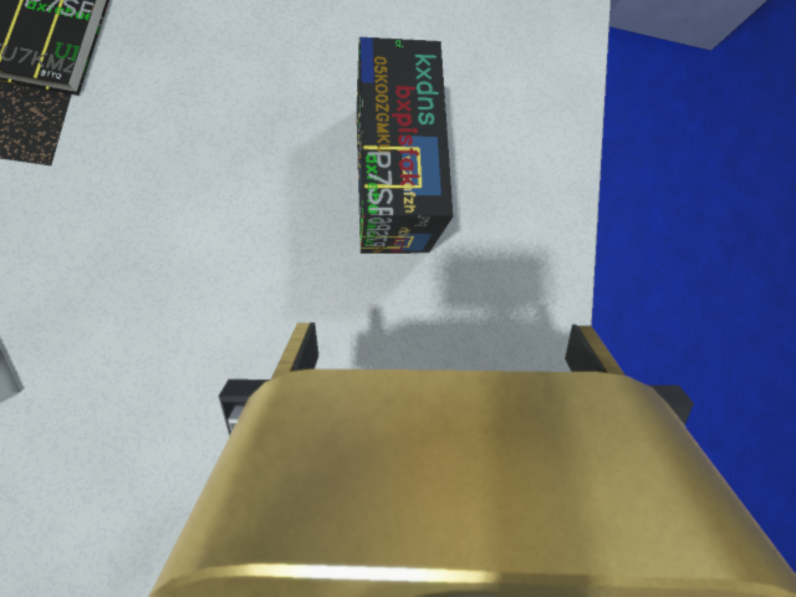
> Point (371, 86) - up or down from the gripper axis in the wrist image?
up
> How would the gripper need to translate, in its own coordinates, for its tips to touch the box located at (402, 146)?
left 1.7 cm, up 5.2 cm, forward 10.2 cm
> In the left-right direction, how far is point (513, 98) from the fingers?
right 6.0 cm
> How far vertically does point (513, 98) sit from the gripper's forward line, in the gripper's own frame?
up 6.8 cm
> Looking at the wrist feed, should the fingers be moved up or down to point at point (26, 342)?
down
